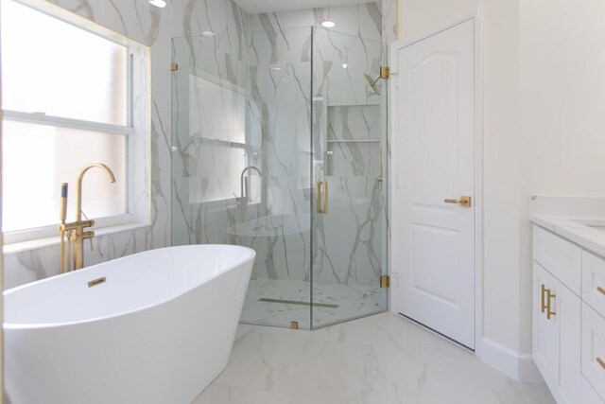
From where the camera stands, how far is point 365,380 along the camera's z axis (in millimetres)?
2100

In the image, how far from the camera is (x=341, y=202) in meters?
3.22

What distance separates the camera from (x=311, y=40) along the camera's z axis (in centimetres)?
300

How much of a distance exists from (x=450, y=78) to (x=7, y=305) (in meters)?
2.67

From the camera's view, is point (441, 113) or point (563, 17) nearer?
point (563, 17)

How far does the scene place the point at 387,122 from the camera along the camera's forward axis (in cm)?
314

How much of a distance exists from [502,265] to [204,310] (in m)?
1.65

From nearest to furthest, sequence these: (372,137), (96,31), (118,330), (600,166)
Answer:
1. (118,330)
2. (600,166)
3. (96,31)
4. (372,137)

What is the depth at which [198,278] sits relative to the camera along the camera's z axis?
100 inches

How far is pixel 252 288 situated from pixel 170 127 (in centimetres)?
143

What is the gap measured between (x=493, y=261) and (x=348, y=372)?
105cm

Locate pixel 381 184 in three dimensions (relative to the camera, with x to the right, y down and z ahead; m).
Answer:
(0.65, -0.14, 3.19)

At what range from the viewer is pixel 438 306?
107 inches

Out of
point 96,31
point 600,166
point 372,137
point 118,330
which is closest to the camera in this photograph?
point 118,330

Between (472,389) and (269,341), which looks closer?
(472,389)

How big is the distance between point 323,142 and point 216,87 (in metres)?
1.00

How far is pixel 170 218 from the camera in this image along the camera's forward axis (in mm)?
2998

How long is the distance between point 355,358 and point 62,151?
7.04 feet

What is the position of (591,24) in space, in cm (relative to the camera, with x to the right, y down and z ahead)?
(149, -91, 200)

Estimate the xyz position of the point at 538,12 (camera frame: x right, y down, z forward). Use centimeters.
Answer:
(124, -100, 205)

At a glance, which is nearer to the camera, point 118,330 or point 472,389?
point 118,330

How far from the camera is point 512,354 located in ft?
7.04

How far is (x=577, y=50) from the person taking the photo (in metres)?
2.02
